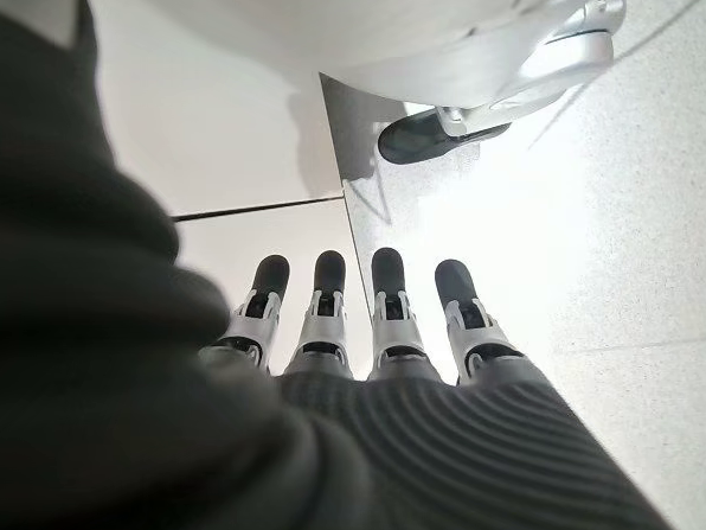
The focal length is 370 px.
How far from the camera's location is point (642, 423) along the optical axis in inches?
22.03

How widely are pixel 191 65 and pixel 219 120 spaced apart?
0.119ft

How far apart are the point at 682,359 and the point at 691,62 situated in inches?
14.58

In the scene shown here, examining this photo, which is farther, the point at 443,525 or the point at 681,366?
the point at 681,366

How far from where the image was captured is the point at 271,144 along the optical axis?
33.5 cm

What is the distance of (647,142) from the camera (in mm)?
486

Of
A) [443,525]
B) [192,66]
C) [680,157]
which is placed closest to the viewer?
[443,525]

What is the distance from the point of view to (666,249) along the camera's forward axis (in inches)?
19.97

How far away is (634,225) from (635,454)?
0.321 meters

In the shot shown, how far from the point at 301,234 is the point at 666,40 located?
1.623 feet

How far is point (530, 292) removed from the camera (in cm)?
55.9

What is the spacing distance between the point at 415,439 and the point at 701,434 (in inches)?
27.09

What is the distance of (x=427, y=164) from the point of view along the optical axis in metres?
0.564

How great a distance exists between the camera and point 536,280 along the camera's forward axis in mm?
553

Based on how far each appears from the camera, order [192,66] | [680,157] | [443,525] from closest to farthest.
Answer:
[443,525]
[192,66]
[680,157]

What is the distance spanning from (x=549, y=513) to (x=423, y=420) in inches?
0.78

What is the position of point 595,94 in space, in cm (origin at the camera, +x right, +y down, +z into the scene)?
(30.4, -21.7, 48.8)

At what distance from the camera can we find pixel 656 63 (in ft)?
1.535

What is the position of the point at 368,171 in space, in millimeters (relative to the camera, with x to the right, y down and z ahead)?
(25, -150, 586)

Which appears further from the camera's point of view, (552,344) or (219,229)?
(552,344)

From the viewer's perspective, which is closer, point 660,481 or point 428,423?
point 428,423

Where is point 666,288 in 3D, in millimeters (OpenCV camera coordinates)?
(400, 28, 517)

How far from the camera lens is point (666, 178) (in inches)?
19.30
